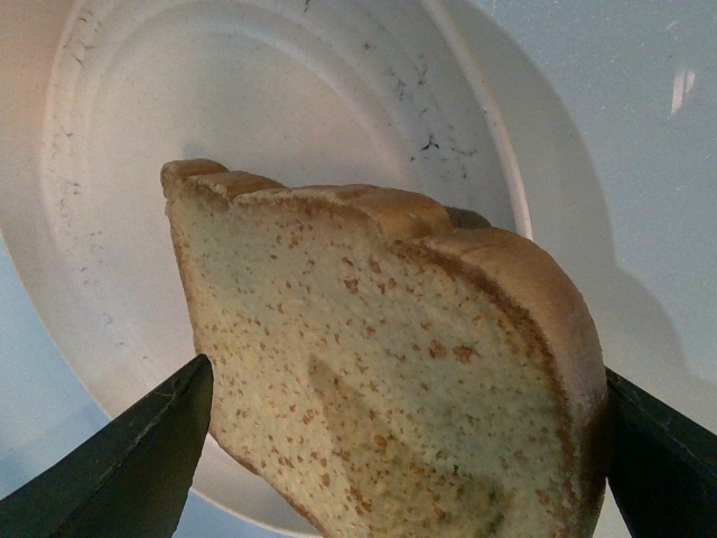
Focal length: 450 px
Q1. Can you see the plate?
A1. yes

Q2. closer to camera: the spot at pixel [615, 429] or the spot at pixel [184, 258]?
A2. the spot at pixel [615, 429]

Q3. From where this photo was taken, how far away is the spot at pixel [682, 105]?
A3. 4.1 inches

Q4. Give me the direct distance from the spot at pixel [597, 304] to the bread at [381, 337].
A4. 2.6 inches

